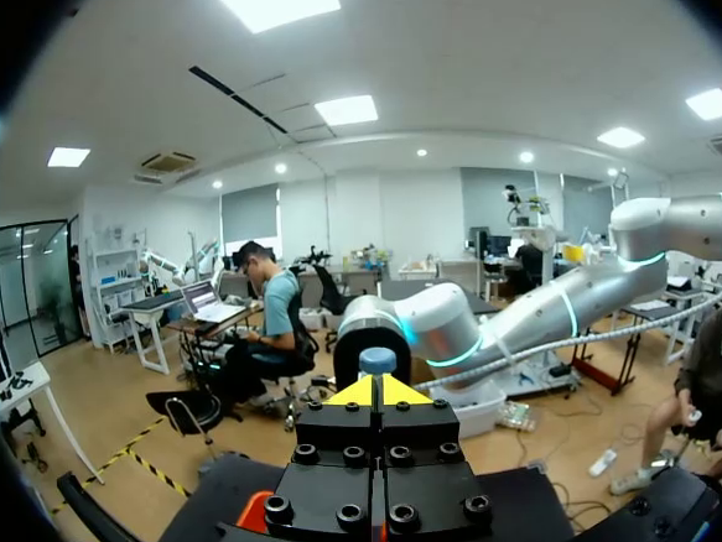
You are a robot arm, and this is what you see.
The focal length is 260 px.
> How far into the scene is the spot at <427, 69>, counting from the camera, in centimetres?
168.7 centimetres
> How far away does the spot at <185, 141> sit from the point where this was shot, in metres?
2.412 metres
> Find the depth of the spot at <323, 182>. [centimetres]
503.1 centimetres
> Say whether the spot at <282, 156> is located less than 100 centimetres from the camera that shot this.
no
